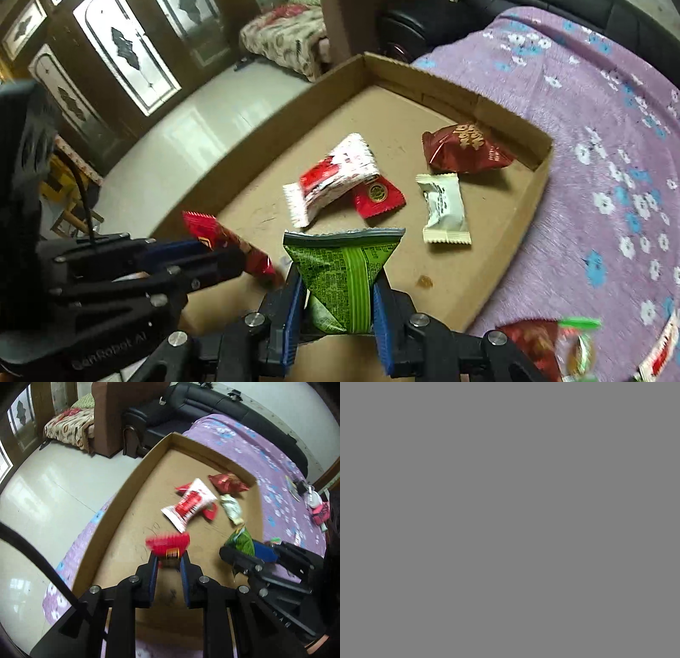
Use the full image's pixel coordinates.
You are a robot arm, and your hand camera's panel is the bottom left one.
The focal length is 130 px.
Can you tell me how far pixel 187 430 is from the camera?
30.0cm

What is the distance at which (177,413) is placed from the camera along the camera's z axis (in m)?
0.994

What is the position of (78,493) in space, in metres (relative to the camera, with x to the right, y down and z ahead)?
(-0.834, -0.263, 0.972)

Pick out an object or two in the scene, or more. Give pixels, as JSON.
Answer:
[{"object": "tiled floor", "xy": [42, 488]}]

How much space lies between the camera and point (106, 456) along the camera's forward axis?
1183 mm

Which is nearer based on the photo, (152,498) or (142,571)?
(142,571)

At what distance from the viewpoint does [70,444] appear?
119.3 cm

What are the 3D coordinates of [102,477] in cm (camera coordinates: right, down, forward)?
(-62.8, -42.8, 108.2)

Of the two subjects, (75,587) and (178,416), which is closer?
(75,587)

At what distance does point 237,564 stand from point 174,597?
8.1 cm

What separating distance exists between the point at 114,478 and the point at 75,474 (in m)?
0.468

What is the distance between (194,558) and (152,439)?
3.544 ft

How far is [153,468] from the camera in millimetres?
201

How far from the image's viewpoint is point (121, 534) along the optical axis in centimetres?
15.2

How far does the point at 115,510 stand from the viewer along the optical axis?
139mm

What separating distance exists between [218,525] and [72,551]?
21.0 cm

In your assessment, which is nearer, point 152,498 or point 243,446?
point 152,498

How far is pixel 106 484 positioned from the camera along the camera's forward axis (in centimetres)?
105.9
